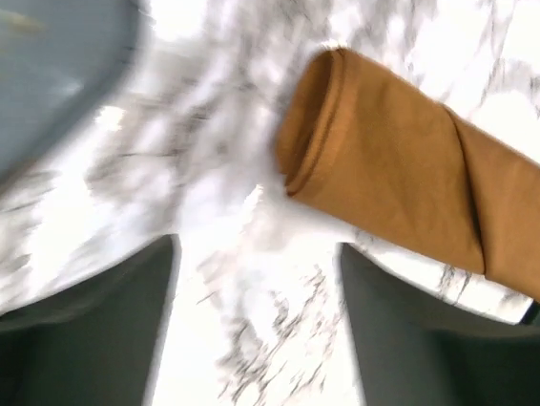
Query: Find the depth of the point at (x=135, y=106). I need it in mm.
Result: About 176 mm from the camera.
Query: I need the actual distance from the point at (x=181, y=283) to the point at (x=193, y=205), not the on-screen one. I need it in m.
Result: Best guess: 0.045 m.
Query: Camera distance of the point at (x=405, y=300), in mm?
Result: I'd say 88 mm.
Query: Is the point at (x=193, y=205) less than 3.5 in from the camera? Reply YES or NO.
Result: NO
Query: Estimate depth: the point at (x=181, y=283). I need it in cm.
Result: Maybe 20.6 cm.
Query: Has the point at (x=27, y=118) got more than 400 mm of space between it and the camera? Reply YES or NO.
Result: NO
